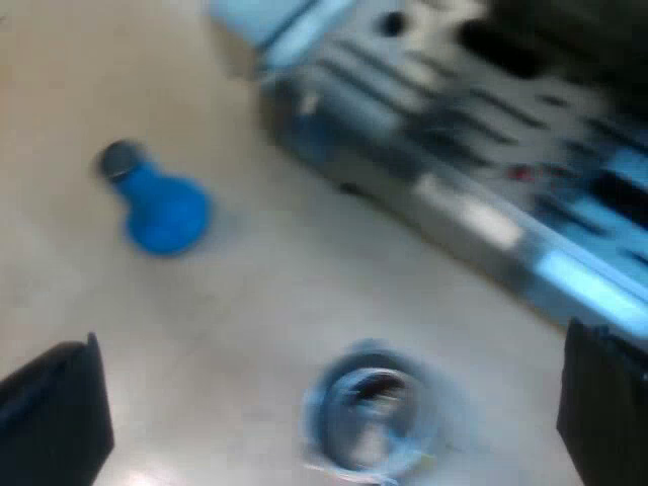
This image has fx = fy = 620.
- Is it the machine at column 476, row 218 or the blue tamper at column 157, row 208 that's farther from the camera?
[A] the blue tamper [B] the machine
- A
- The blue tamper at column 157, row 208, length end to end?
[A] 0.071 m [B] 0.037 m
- A
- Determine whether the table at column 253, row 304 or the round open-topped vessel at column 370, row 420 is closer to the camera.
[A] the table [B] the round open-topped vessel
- B
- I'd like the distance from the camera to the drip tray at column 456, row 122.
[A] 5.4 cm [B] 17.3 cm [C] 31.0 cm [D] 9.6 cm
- C
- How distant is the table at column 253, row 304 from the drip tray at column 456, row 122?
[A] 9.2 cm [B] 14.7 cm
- B
